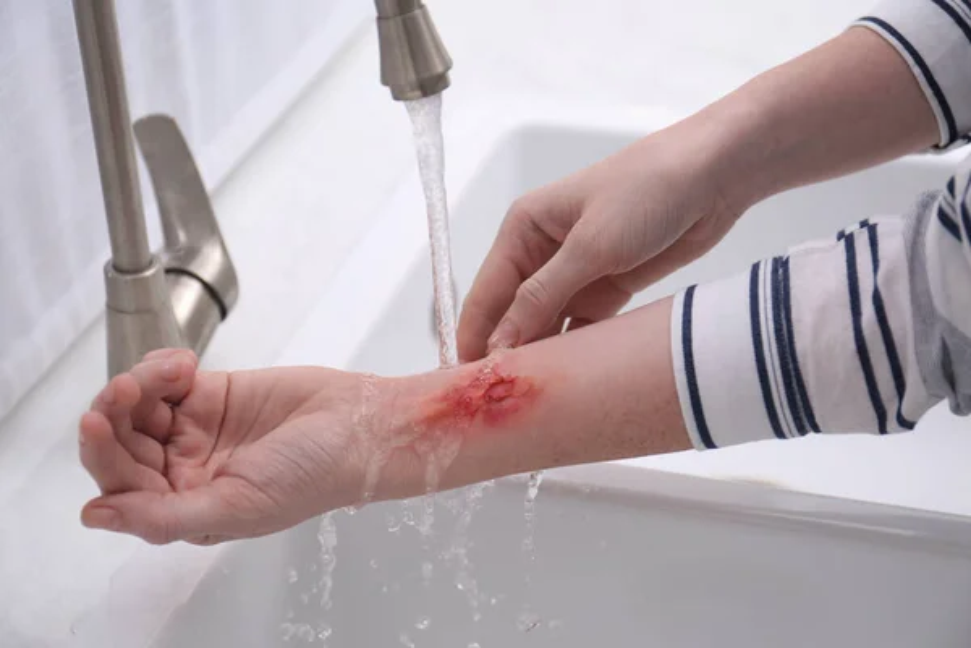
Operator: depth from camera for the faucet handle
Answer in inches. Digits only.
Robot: 39.6
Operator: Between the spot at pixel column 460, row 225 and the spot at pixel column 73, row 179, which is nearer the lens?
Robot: spot at pixel column 73, row 179
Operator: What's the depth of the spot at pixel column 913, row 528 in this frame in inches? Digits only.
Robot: 36.2
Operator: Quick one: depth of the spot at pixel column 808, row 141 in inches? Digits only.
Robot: 37.6
